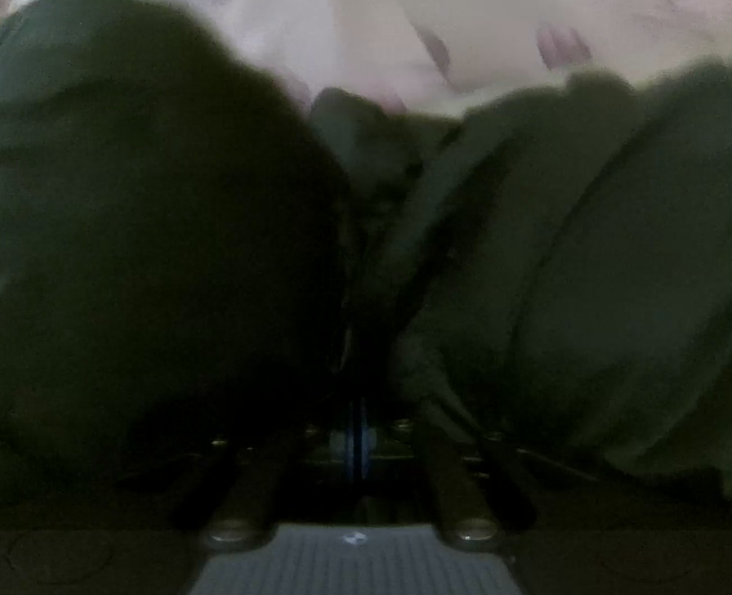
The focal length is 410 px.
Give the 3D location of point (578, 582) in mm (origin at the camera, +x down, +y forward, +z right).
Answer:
(40, 43, 31)

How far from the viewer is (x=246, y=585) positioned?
45mm

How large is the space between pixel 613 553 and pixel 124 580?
73 millimetres

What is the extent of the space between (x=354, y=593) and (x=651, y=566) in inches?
1.77

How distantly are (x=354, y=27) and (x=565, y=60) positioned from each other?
10.64 inches

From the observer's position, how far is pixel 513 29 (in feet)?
1.219

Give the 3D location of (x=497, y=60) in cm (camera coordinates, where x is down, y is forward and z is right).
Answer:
(-27.7, 40.8, 15.6)

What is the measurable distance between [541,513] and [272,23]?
63.2 cm

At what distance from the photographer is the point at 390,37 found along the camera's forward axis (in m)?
0.451

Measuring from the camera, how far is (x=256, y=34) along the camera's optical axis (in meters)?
0.510

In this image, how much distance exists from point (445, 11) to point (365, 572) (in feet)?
1.650

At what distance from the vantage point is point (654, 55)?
11.23 inches

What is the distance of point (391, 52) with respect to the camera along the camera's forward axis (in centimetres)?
46.9

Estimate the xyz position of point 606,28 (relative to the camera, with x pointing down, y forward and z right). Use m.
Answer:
(-0.294, 0.323, 0.265)

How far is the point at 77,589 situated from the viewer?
34 millimetres

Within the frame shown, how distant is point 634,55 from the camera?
1.020 feet

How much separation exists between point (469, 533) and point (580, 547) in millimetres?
19

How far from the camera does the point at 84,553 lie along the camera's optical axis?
4.2 centimetres
